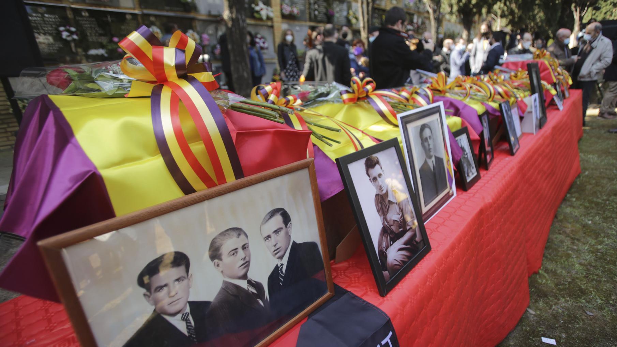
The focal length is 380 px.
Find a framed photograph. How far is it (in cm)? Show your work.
Location: (385, 211)
Edges: (370, 146), (399, 281)
Apparent size = sqrt((399 - 370)^2 + (281 - 146)^2) = 138 px
Actual size: about 32.2 cm
Distance from the camera = focal length * actual size / apparent size = 380 * 32.2 / 138 = 88.7 cm
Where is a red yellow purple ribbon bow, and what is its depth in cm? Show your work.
Location: (166, 98)
Edges: (143, 26), (216, 184)
Apparent size = sqrt((216 - 143)^2 + (184 - 26)^2) = 174 px
Actual size: about 31.8 cm
Distance from the camera = focal length * actual size / apparent size = 380 * 31.8 / 174 = 69.4 cm
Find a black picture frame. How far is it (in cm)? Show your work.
Location: (362, 218)
Edges: (367, 147), (397, 282)
Apparent size = sqrt((397 - 367)^2 + (282 - 147)^2) = 138 px
Actual size: about 30.4 cm
Distance from the camera = focal length * actual size / apparent size = 380 * 30.4 / 138 = 83.7 cm
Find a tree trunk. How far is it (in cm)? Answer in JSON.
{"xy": [236, 20], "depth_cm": 452.5}
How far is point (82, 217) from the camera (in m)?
0.575
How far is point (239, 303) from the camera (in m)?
0.641
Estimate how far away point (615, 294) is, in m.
1.746
